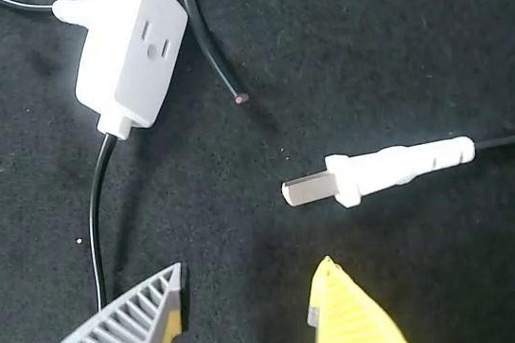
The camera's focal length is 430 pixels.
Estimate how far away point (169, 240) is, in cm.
16.1
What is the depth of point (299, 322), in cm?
14.1
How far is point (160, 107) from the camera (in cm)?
16.7
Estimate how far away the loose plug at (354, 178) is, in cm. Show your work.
Actual size ≈ 5.6 cm
Endpoints: (282, 189), (466, 163)
Apparent size = sqrt((466 - 282)^2 + (189 - 163)^2) = 186 px
Distance from the camera = focal length * actual size / apparent size = 430 * 5.6 / 186 = 12.9 cm
